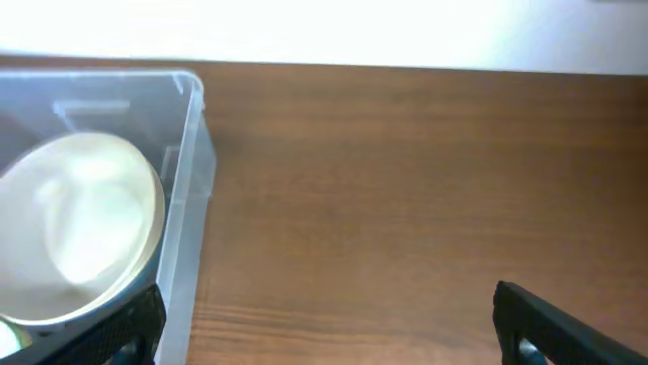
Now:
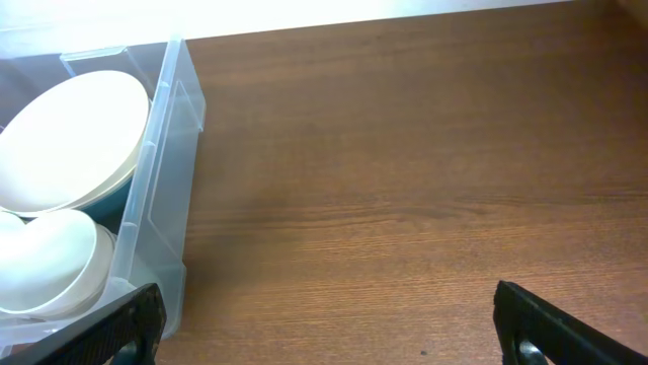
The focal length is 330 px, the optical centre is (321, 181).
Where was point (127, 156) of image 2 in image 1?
[130, 263]
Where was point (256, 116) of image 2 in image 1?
[271, 184]
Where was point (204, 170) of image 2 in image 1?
[211, 250]
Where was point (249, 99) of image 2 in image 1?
[264, 160]
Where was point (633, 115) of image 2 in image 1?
out of view
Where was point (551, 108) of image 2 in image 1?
[585, 221]
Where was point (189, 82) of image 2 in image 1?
[202, 160]
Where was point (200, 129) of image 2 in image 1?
[210, 196]
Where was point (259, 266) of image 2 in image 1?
out of view
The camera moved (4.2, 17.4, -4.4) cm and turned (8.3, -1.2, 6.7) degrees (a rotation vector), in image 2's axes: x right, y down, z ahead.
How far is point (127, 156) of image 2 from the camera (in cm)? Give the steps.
Match in image 1: (130, 263)
Lens distortion: small
With the camera's turn undone = (130, 263) rotated by (-8.3, 1.2, -6.7) degrees = (143, 337)
Disparity in y = 337 - 156 = 181 px
Pixels from centre = 337 - 181 = 156 px
Depth = (focal length * move down - pixels from centre * move ahead) / disparity = (330 * 17.4 - 156 * (-4.4)) / 181 = (5742 - (-686.4)) / 181 = 6428.4 / 181 = 35.5 cm
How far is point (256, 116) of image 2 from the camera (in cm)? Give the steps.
Match in image 1: (271, 184)
Lens distortion: small
With the camera's turn undone = (271, 184) rotated by (-8.3, 1.2, -6.7) degrees = (281, 238)
Disparity in y = 238 - 116 = 122 px
Pixels from centre = 238 - 181 = 57 px
Depth = (focal length * move down - pixels from centre * move ahead) / disparity = (330 * 17.4 - 57 * (-4.4)) / 122 = (5742 - (-250.8)) / 122 = 5992.8 / 122 = 49.1 cm
